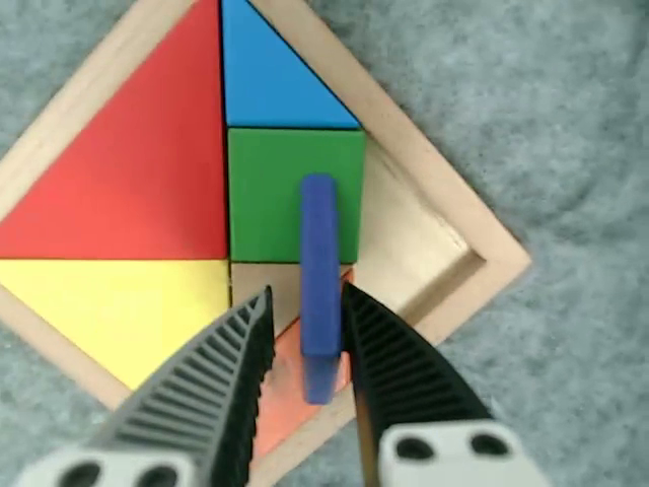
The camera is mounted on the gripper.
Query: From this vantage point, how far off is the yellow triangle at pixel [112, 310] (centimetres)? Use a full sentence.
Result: From the lens, the yellow triangle at pixel [112, 310] is about 13.1 cm away.
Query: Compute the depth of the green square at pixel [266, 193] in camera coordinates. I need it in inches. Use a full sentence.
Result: The green square at pixel [266, 193] is at a depth of 4.6 in.
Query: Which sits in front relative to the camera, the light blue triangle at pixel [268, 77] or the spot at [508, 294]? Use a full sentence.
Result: Of the light blue triangle at pixel [268, 77] and the spot at [508, 294], the shallower in depth is the light blue triangle at pixel [268, 77].
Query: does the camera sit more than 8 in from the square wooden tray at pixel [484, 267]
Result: No.
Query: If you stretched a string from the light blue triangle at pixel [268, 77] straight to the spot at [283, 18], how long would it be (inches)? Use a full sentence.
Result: As the crow flies, the light blue triangle at pixel [268, 77] to the spot at [283, 18] is 0.5 in.
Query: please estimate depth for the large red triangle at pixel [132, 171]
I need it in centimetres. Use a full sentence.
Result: The large red triangle at pixel [132, 171] has a depth from the camera of 11.8 cm.
